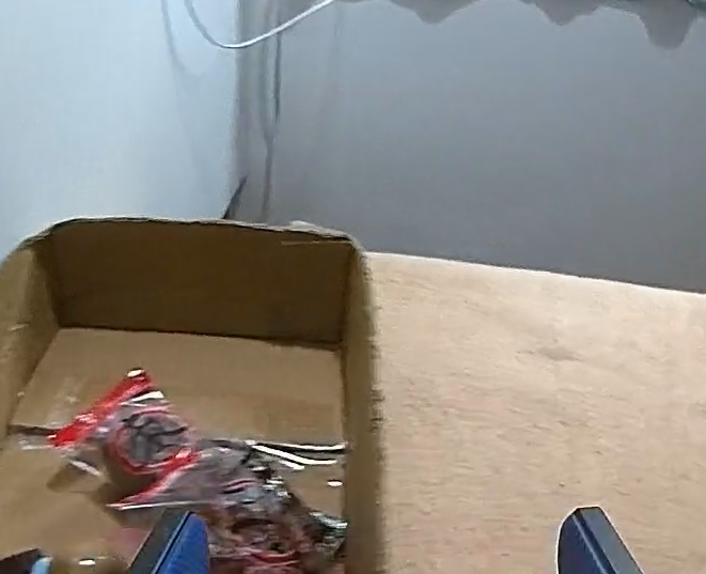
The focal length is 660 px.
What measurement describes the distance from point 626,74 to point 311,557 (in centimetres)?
71.7

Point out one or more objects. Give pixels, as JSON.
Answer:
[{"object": "open brown cardboard box", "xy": [359, 385]}]

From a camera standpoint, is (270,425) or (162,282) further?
(162,282)

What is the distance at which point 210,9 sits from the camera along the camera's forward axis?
22.61 inches

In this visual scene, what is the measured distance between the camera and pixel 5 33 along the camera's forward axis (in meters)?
0.254

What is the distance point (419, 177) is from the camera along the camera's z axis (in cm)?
81.3

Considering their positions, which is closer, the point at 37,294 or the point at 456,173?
the point at 37,294

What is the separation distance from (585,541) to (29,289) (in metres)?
0.281

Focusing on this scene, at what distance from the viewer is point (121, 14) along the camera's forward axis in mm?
381

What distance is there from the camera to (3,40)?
0.830 ft

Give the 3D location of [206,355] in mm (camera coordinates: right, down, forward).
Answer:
(-72, 33, 317)

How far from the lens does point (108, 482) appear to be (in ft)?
0.807

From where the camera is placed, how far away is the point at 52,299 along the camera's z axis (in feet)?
1.036

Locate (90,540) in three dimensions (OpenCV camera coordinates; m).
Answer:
(-0.101, 0.094, 0.223)

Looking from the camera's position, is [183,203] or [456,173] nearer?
[183,203]

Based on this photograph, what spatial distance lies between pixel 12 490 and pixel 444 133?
65.7cm

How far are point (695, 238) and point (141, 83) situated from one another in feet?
2.399

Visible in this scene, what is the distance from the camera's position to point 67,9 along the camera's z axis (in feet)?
1.017
